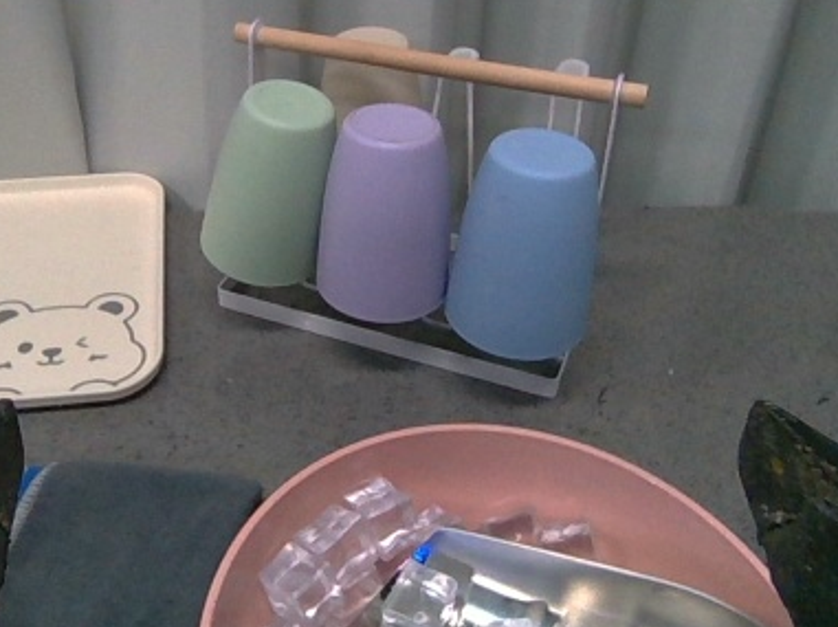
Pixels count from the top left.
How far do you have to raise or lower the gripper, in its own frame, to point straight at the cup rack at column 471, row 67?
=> It's 4.0in down in the gripper's frame.
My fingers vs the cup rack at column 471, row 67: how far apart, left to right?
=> 3.7in to the right, roughly.
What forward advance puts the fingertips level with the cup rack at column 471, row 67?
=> 15.9in in the pointing direction.
